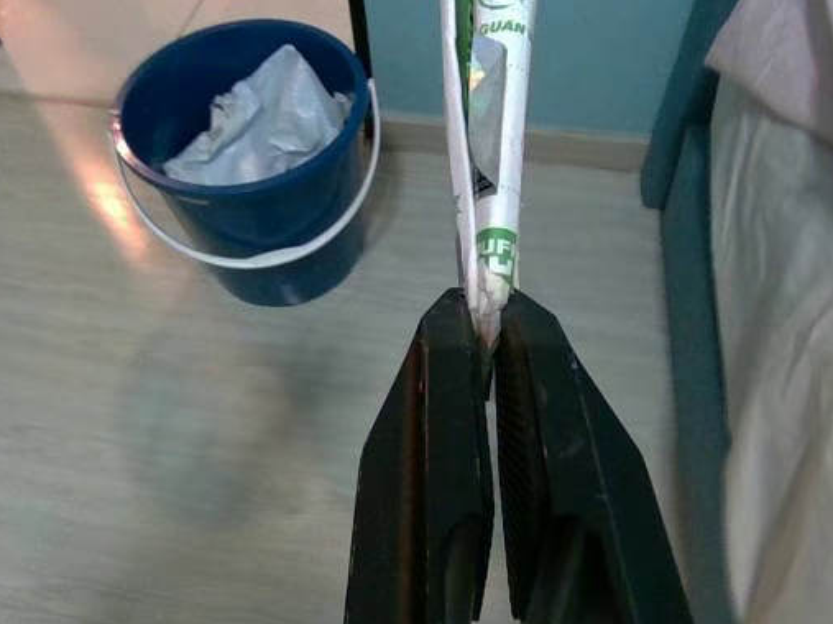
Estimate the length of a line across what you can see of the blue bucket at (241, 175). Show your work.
Physical span ≈ 36.1 cm
Endpoints: (228, 289), (260, 20)
Apparent span = √((260 - 228)² + (289 - 20)²) = 271 px
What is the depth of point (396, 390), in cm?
8.3
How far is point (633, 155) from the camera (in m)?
1.024
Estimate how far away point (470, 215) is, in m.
0.099
